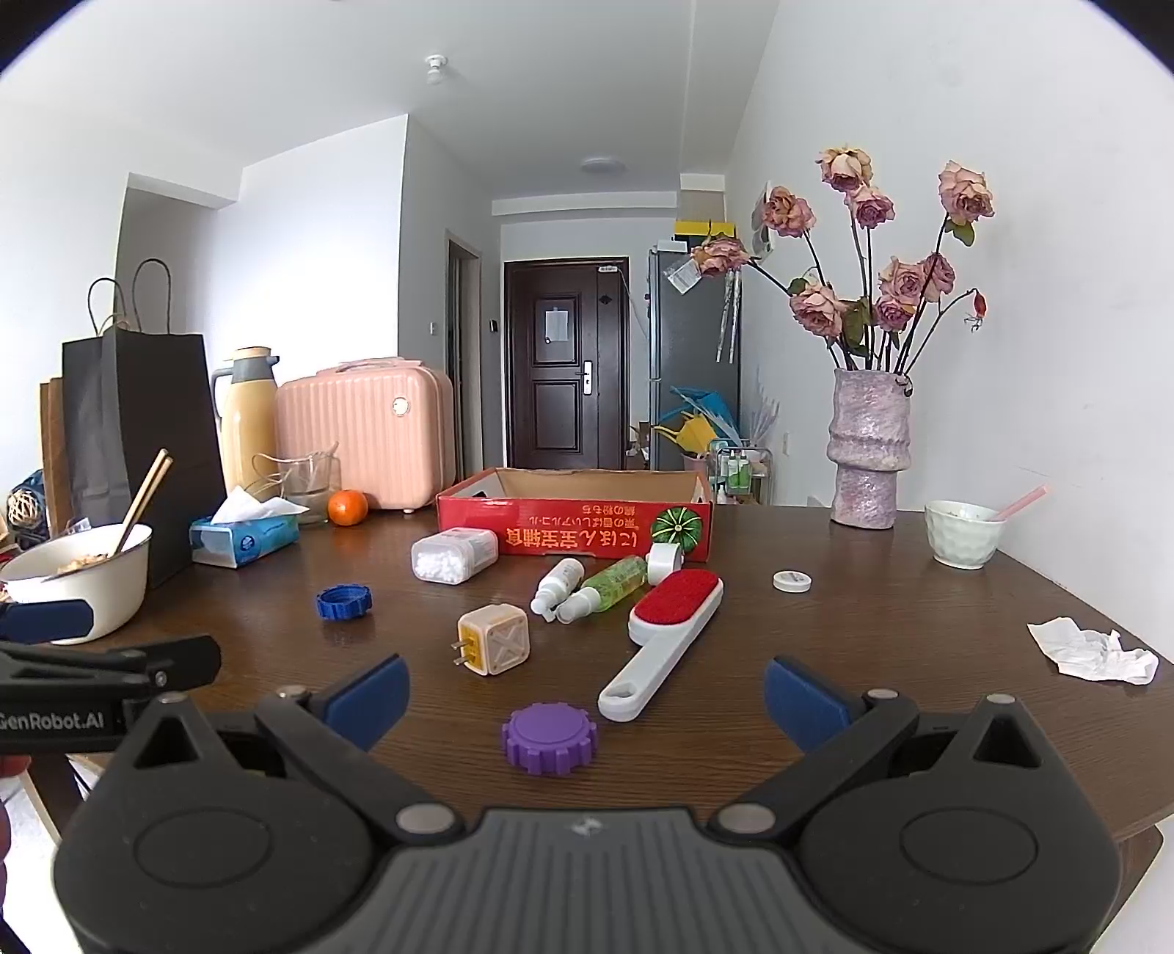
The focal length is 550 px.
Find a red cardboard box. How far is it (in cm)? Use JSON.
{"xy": [536, 511], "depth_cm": 62.6}
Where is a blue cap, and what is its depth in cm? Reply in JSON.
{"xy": [348, 601], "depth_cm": 46.1}
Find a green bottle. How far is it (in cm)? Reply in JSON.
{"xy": [621, 577], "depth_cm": 50.4}
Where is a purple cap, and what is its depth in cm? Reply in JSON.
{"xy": [544, 737], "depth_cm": 28.6}
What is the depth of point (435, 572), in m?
0.55
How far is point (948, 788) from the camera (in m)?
0.05
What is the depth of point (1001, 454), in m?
0.65
